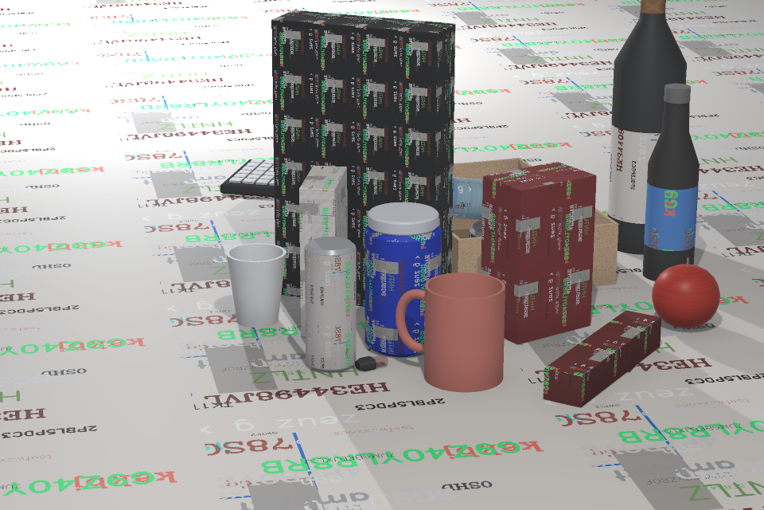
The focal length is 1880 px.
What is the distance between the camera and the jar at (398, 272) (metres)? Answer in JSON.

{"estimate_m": 1.97}

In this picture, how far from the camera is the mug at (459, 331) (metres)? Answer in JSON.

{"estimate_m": 1.89}

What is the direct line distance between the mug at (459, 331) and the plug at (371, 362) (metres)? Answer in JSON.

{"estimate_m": 0.12}

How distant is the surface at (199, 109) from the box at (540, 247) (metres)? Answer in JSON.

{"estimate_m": 1.12}

